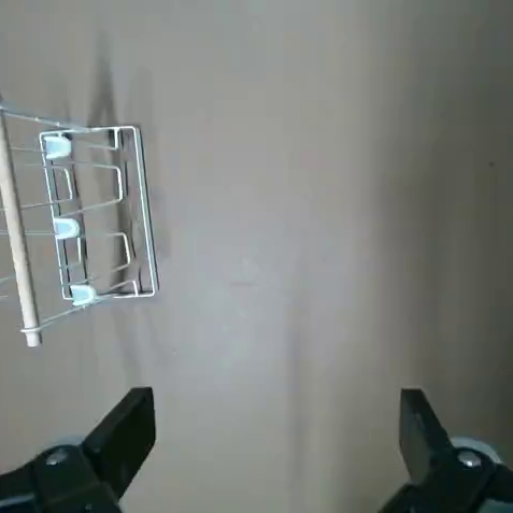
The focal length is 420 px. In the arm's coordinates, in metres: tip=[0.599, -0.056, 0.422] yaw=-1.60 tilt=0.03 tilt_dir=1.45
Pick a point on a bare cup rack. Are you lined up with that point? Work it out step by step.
Bare cup rack: pixel (59, 141)
Spot straight below the gripper: (309, 259)
Error right in the image ≈ -0.247 m
Error up in the image ≈ 0.137 m
Image right, in the arm's axes = (cos(yaw), sin(yaw)) = (cos(-1.60), sin(-1.60)) = (-0.029, -1.000)
Image up, in the arm's axes = (-sin(yaw), cos(yaw)) = (1.000, -0.029)
Move = error right × image right + error up × image up = -0.247 × (-0.029, -1.000) + 0.137 × (1.000, -0.029) = (0.144, 0.243) m
Goal = tip + move = (0.599, -0.056) + (0.144, 0.243) = (0.743, 0.187) m
Distance to move = √(0.144² + 0.243²) = 0.282 m
Lined up (within 0.02 m)? 0.282 ≥ 0.02, so no
